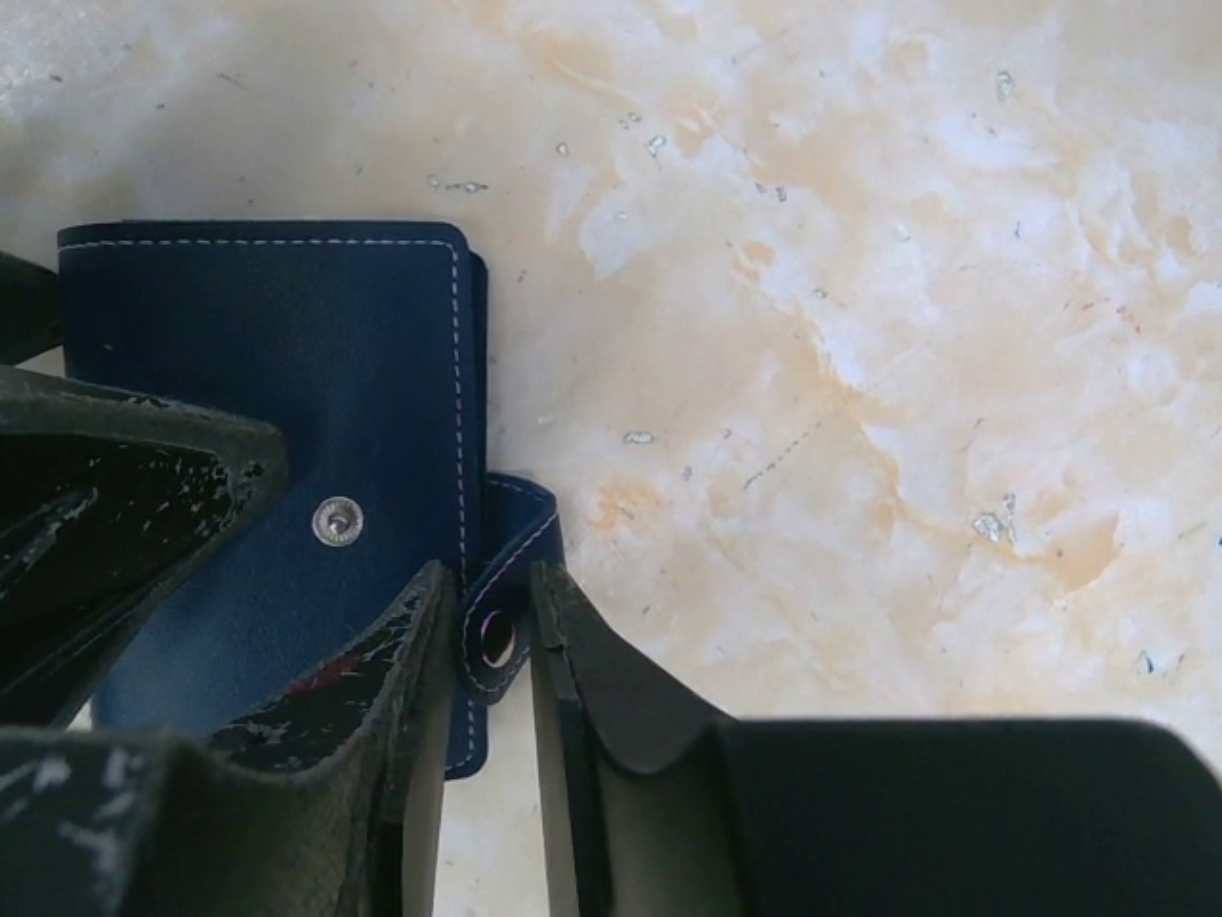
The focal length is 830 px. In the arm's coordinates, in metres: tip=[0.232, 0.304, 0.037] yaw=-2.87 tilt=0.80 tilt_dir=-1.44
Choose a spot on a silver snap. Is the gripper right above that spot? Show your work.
Silver snap: at (338, 516)
Going straight down, the gripper lands at: (494, 577)
Offset right in the image ≈ -0.027 m
Offset up in the image ≈ 0.011 m
Image right, in the arm's axes = (cos(yaw), sin(yaw)) = (cos(-2.87), sin(-2.87)) = (-0.963, -0.268)
Image up, in the arm's axes = (-sin(yaw), cos(yaw)) = (0.268, -0.963)
Move = offset right * image right + offset up * image up = -0.027 * (-0.963, -0.268) + 0.011 * (0.268, -0.963) = (0.029, -0.003) m
Target = tip + move = (0.232, 0.304) + (0.029, -0.003) = (0.261, 0.301) m
Length of the move = sqrt(0.029^2 + (-0.003)^2) = 0.029 m
Lined up (within 0.02 m)? 0.029 >= 0.02, so no
